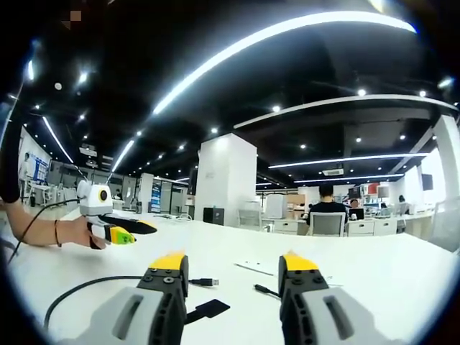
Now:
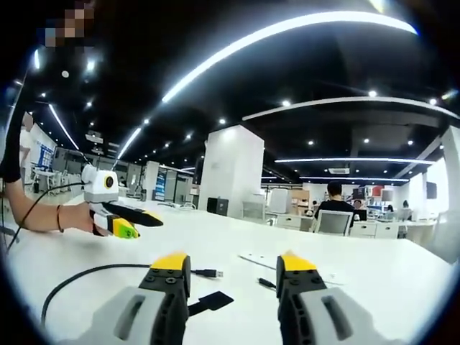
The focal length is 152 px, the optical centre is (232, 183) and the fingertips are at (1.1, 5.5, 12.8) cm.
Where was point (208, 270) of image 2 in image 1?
[204, 279]
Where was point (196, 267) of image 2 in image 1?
[192, 277]
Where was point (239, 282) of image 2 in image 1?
[235, 289]
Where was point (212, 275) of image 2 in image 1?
[208, 284]
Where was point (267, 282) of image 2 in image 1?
[263, 288]
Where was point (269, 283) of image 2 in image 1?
[265, 289]
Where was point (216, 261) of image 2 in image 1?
[212, 270]
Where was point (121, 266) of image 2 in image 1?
[120, 278]
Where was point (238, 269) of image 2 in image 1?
[234, 277]
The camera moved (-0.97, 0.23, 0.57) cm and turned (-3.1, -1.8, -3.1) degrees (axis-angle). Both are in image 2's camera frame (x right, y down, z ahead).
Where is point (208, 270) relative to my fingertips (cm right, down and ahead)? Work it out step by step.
In image 1: (204, 279)
Lens distortion: too large to triangulate
Estimated depth ≈ 24.7 cm
Right of the camera ≈ -4.4 cm
Down from the camera ≈ 16.2 cm
Offset = (right, down, depth) - fingertips = (-4.4, 16.2, 24.7) - (1.1, 5.5, 12.8) = (-5.5, 10.7, 11.9) cm
If I closed now, would that point be between the fingertips? no
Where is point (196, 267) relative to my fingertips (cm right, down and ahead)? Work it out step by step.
In image 1: (192, 277)
Lens distortion: too large to triangulate
Estimated depth ≈ 27.7 cm
Right of the camera ≈ -7.5 cm
Down from the camera ≈ 17.8 cm
Offset = (right, down, depth) - fingertips = (-7.5, 17.8, 27.7) - (1.1, 5.5, 12.8) = (-8.6, 12.3, 14.9) cm
If I closed now, would that point be between the fingertips? no
